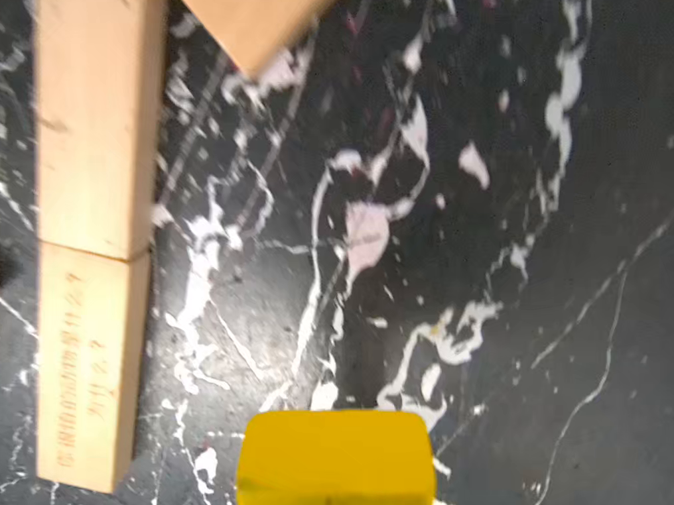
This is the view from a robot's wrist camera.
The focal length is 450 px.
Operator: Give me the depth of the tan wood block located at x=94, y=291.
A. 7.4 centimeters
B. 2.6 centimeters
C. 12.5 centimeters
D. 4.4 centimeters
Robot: C.
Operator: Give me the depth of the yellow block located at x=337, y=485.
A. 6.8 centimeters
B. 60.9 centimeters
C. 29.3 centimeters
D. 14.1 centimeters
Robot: A.
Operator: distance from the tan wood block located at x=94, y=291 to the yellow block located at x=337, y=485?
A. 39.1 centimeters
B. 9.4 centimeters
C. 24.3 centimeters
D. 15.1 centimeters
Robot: B.
